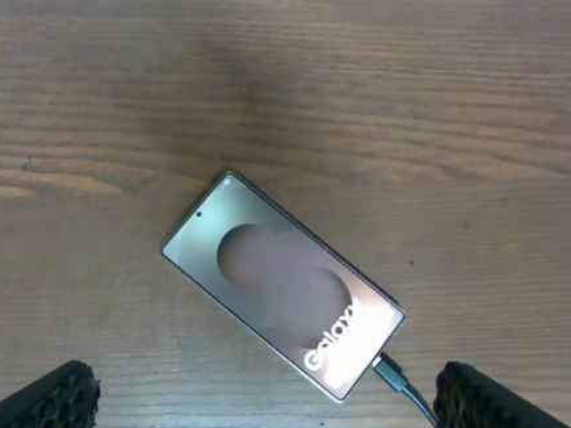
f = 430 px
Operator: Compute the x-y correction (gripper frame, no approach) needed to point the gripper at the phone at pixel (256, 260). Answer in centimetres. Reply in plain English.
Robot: Go 0.9 cm to the left and 7.2 cm down.
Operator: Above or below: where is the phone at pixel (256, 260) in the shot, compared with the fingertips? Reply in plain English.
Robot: In the shot, the phone at pixel (256, 260) is above the fingertips.
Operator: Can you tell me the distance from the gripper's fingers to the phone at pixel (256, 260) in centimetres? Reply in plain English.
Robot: Distance is 20.0 cm.
